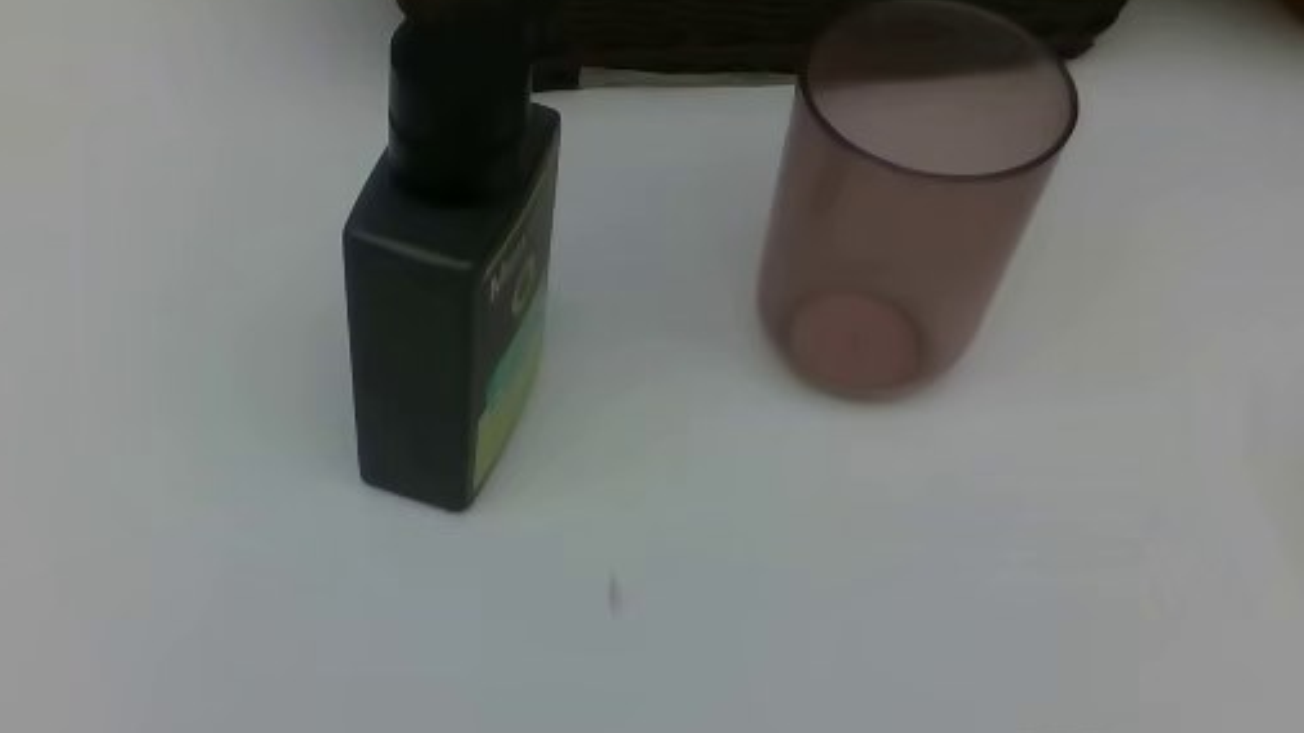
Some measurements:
The longest visible dimension of the mauve cup is 11.1 centimeters.
The width across the mauve cup works out to 6.3 centimeters.
Straight-line distance, the mauve cup at (x=909, y=196) to the pump bottle at (x=448, y=299): 11.7 centimeters.
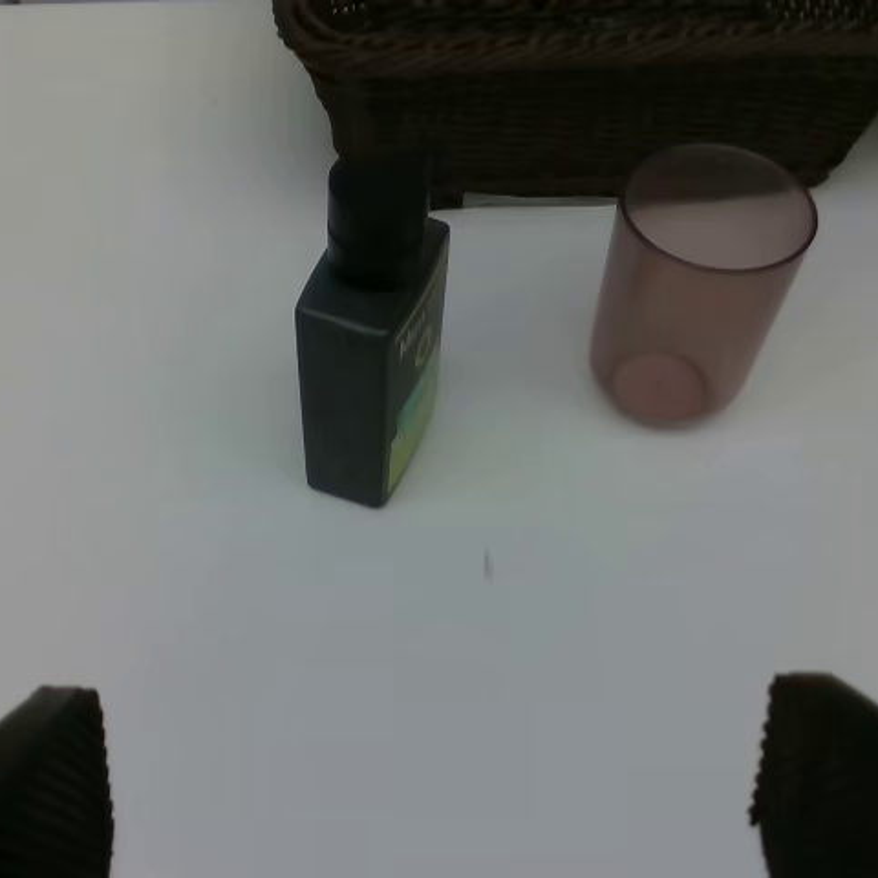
The longest visible dimension of the cup is 10.9 centimeters.
The width across the cup works out to 6.5 centimeters.
